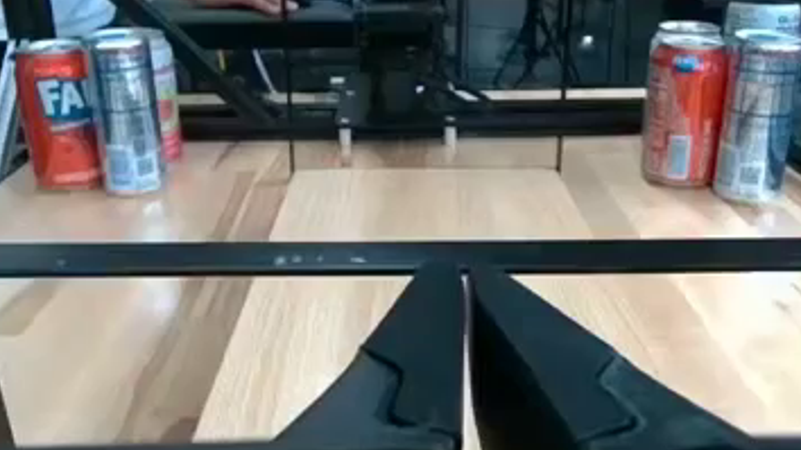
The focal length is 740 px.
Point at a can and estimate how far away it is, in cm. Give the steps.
Position in the image: (50, 68)
Opposite edges: (46, 42), (67, 187)
Apparent size = √((67 − 46)² + (187 − 42)²) = 147 px
Actual size ≈ 12.4 cm
Depth = focal length × actual size ÷ apparent size = 740 × 12.4 ÷ 147 = 62.4 cm
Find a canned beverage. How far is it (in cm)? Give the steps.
Position in the image: (684, 64)
Opposite edges: (648, 100), (720, 107)
Apparent size = √((720 − 648)² + (107 − 100)²) = 72 px
Actual size ≈ 5.7 cm
Depth = focal length × actual size ÷ apparent size = 740 × 5.7 ÷ 72 = 58.6 cm
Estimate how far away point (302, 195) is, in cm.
62.9
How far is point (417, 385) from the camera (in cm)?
6.7
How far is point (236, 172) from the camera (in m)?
0.679
